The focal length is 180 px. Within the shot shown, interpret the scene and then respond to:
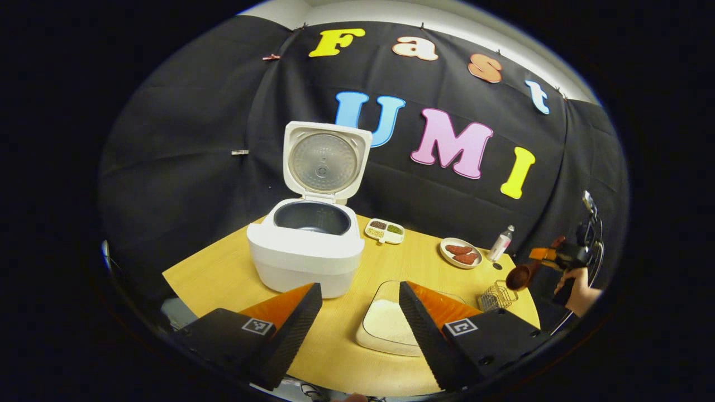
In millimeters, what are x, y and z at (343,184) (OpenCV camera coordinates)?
(-44, -71, 542)

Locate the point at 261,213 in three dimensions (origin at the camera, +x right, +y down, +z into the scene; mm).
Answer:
(-623, 64, 1036)

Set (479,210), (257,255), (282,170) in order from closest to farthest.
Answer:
(257,255) < (479,210) < (282,170)

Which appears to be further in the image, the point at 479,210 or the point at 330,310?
the point at 479,210

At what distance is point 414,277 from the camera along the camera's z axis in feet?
1.659

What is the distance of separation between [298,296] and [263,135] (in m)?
1.024

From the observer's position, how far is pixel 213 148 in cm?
63.7

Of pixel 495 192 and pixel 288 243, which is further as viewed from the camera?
pixel 495 192

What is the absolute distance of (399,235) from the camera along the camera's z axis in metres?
0.719

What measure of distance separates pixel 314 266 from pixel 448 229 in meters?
0.757

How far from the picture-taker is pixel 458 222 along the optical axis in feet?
2.625

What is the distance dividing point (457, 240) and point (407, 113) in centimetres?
69.7

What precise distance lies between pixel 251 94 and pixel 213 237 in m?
0.962

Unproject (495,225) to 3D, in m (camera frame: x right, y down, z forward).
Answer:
(0.745, 0.126, 0.751)

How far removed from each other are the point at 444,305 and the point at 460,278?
0.571 metres

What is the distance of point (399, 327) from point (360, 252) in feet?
0.741

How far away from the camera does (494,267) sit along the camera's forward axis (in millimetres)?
581

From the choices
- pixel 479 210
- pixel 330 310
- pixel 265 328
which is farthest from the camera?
pixel 479 210

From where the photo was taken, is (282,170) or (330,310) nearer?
(330,310)

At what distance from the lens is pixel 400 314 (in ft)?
1.096

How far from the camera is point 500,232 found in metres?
0.755

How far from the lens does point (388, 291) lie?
423mm

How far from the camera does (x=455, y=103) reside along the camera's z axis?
60.1cm
